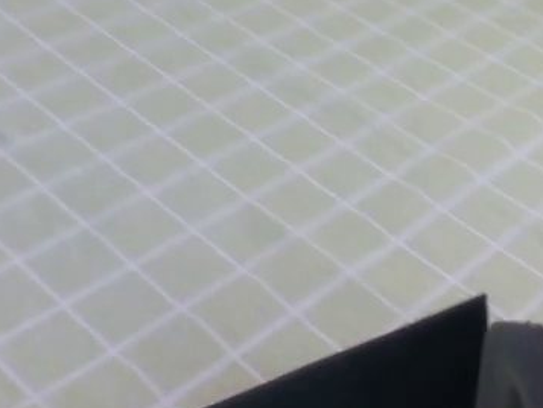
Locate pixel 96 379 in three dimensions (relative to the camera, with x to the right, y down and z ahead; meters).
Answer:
(-0.093, 0.093, 0.482)

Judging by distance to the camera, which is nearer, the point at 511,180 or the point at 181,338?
the point at 181,338

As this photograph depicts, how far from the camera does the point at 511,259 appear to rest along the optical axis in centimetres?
58.9

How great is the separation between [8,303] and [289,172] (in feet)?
0.708

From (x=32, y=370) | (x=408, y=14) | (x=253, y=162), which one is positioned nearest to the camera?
(x=32, y=370)

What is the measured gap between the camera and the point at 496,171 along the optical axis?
0.660 metres

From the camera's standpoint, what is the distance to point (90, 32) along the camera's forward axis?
2.456 ft

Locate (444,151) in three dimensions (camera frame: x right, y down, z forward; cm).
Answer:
(12.4, -3.8, 67.2)

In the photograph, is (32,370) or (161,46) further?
(161,46)

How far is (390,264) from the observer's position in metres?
0.573

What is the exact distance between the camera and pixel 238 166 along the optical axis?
634 mm

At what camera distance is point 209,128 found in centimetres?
66.4

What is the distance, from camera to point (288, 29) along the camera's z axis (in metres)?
0.785

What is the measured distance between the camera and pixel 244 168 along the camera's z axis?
2.076 feet

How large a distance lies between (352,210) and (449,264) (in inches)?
2.83

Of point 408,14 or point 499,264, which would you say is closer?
point 499,264

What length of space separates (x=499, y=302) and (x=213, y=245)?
6.85 inches

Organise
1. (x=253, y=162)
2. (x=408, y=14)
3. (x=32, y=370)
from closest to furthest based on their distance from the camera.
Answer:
(x=32, y=370) < (x=253, y=162) < (x=408, y=14)

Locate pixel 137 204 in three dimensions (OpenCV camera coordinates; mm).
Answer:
(-87, 1, 592)

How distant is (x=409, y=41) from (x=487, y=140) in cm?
14.3

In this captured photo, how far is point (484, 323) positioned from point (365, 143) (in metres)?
0.283

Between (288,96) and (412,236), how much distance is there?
0.170 m

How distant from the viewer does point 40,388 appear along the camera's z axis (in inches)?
18.66
